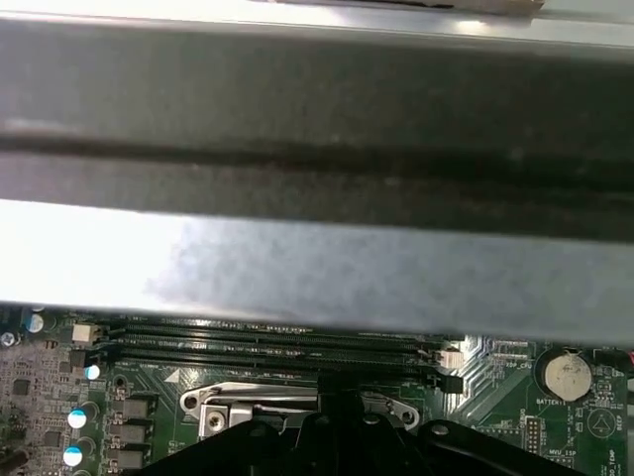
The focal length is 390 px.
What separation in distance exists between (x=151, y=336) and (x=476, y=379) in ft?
0.47

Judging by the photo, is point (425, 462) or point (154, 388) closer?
point (425, 462)

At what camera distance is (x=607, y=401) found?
0.17 meters

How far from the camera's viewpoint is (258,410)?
0.16m

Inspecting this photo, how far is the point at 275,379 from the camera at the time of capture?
169mm

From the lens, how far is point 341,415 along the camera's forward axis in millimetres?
114

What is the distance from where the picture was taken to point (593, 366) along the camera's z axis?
171 millimetres

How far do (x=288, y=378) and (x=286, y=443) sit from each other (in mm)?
68

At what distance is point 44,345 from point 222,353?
0.08 m

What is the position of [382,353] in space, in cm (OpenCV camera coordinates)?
(2.9, 4.7, 16.6)

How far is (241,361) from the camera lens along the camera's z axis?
0.17m

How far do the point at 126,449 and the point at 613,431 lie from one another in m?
0.21

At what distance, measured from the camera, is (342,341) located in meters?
0.17

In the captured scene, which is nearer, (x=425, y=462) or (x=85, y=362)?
(x=425, y=462)

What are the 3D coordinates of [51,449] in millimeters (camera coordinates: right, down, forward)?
(-113, 89, 167)

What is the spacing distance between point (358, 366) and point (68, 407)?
0.13 meters

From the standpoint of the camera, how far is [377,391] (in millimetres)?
165

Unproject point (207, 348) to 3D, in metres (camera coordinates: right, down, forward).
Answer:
(-0.046, 0.046, 0.170)

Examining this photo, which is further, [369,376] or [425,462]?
[369,376]

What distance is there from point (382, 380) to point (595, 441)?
3.79 inches

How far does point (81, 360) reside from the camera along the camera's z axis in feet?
0.50
